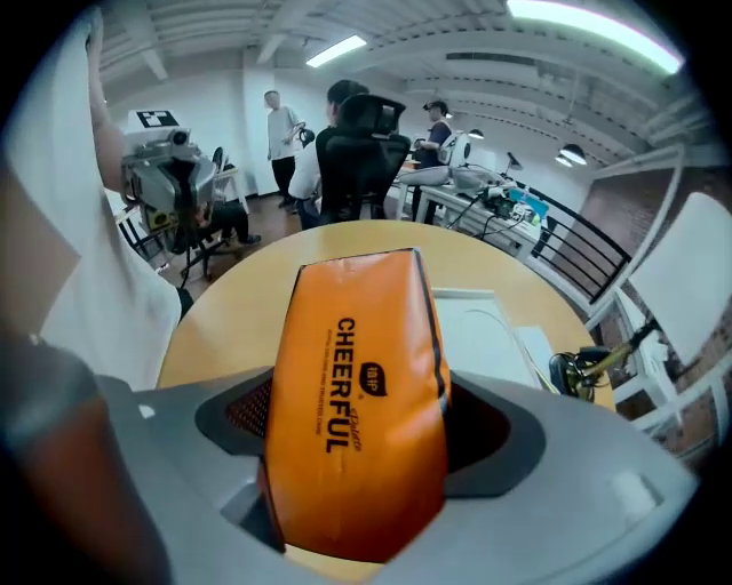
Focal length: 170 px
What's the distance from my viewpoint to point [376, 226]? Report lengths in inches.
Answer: 21.2 in or so.
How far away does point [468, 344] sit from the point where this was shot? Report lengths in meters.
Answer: The depth is 0.175 m.
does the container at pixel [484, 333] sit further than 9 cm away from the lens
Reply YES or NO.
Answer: YES
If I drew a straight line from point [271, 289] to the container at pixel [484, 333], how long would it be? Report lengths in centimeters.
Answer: Roughly 36.5 cm.
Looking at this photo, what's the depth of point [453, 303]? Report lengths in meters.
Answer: About 0.219 m.
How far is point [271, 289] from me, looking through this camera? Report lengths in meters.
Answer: About 0.320 m.
